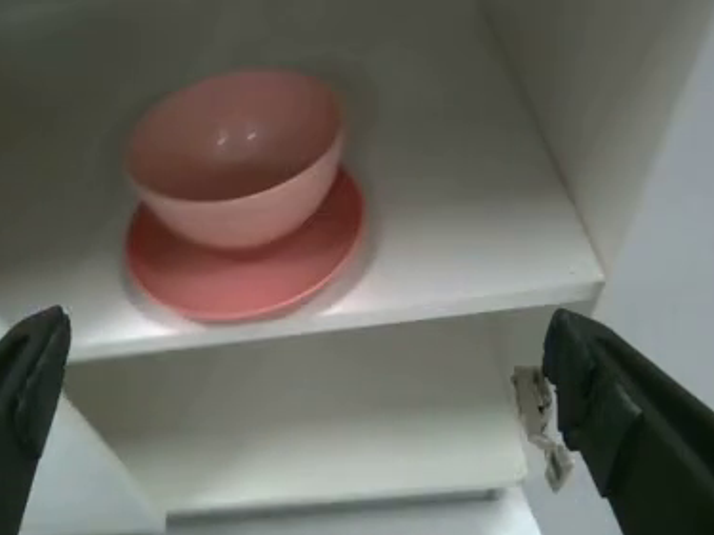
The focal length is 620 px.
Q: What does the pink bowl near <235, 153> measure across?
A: The estimated width of the pink bowl near <235, 153> is 140 millimetres.
